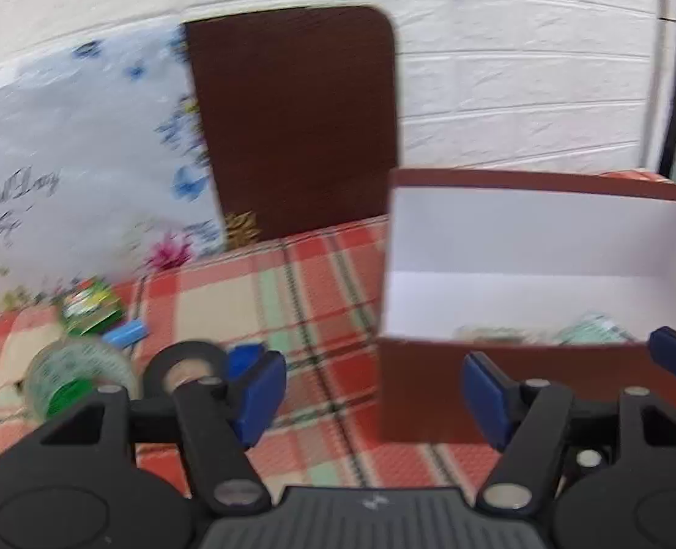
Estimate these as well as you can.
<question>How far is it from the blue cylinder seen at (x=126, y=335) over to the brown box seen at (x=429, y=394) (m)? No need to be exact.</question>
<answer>0.25</answer>
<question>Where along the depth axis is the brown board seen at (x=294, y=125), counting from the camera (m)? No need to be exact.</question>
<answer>0.42</answer>
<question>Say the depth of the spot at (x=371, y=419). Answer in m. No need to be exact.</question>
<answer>0.29</answer>
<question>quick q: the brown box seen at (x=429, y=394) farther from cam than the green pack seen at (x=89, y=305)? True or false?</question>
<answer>False</answer>
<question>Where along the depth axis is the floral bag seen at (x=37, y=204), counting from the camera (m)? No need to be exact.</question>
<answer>0.37</answer>
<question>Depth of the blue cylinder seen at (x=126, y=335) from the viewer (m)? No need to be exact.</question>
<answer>0.35</answer>
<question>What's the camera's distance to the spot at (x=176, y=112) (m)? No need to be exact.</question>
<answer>0.38</answer>
